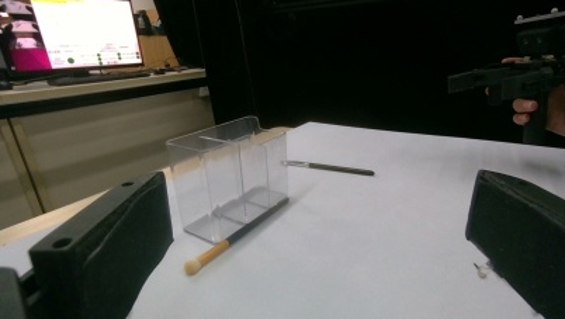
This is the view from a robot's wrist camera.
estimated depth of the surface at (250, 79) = 1.57 m.
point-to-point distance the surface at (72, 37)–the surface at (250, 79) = 0.89 m.
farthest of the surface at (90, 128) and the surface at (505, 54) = The surface at (90, 128).
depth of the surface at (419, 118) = 1.16 m.
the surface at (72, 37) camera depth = 1.51 m.
